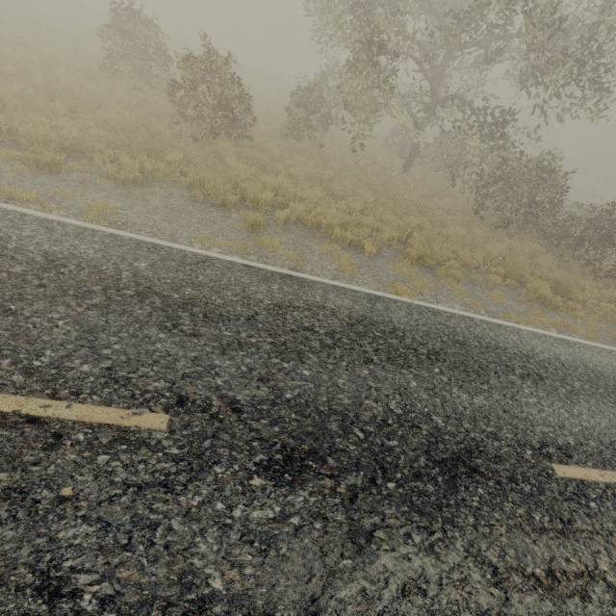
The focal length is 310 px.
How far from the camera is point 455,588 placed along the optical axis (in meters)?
2.91

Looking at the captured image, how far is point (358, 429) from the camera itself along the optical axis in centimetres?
389

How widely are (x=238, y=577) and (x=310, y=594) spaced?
0.62 metres

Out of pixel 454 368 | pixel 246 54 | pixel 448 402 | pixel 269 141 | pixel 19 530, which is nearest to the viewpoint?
pixel 19 530

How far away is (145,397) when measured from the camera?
341 cm

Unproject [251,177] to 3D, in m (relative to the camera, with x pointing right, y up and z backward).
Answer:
(-1.82, 4.22, -9.97)

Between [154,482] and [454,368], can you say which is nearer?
[154,482]

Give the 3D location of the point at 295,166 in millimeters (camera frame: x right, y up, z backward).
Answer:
(-471, 5111, -11164)

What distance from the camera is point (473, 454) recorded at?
411 centimetres

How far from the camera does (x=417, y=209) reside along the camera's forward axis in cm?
1284

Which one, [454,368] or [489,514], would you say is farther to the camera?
[454,368]

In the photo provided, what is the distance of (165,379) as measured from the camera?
3.64 meters

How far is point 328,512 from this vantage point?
3078 mm

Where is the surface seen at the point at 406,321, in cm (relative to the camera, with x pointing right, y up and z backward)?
(198, -28, -617)

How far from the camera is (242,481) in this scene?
3.06 metres

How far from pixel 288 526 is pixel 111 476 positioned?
168 cm

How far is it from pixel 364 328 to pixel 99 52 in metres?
24.8

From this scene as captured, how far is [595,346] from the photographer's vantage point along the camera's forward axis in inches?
312

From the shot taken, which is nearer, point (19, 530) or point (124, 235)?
point (19, 530)

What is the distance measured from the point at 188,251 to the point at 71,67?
13421 millimetres

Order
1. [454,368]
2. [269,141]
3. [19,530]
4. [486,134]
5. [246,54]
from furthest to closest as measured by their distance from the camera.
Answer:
[246,54]
[269,141]
[486,134]
[454,368]
[19,530]

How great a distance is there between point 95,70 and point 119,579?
63.2 feet

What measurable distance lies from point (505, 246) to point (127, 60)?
17769 mm
